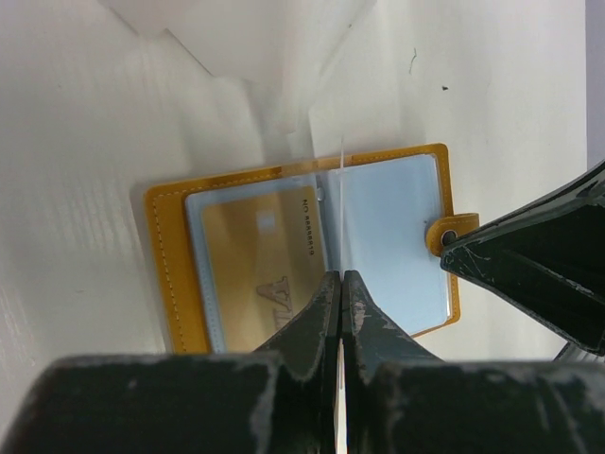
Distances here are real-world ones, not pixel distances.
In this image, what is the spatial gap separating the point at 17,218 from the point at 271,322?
0.302ft

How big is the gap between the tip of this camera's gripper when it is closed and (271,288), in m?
0.04

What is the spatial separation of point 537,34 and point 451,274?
0.29m

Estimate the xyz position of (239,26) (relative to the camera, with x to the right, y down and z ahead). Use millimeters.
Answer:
(-25, -80, 166)

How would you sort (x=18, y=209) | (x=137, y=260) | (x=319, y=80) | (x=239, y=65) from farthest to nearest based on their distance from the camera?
(x=319, y=80) → (x=239, y=65) → (x=137, y=260) → (x=18, y=209)

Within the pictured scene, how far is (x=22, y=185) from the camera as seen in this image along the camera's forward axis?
0.12 metres

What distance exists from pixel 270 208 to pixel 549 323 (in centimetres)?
12.7

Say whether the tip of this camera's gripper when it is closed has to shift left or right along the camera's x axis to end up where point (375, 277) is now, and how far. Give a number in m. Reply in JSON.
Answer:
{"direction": "right", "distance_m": 0.021}

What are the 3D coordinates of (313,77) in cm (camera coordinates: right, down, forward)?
(0.5, -6.9, 18.9)

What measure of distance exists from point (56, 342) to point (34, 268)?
0.078ft

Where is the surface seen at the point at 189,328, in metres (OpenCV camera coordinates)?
(-0.040, 0.037, 0.153)

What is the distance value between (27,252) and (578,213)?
18.4 centimetres

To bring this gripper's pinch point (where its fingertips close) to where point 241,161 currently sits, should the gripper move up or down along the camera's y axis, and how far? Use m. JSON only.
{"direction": "up", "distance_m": 0.046}

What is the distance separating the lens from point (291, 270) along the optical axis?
176 millimetres

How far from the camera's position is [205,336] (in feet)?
0.51

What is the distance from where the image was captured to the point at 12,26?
0.402ft

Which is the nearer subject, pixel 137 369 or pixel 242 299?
pixel 137 369

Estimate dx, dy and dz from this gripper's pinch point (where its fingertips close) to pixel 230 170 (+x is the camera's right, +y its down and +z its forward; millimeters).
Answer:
(-43, -41, 18)

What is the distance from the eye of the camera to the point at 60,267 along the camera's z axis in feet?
0.43

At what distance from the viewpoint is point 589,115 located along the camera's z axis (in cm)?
52.8

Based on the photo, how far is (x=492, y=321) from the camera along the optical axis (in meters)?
0.33

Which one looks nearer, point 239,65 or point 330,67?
point 239,65

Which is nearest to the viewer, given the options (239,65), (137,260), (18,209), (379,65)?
(18,209)

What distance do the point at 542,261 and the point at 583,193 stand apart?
0.04m

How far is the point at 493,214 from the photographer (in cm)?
31.6

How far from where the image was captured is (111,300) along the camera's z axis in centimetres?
14.1

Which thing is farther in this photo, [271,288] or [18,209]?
[271,288]
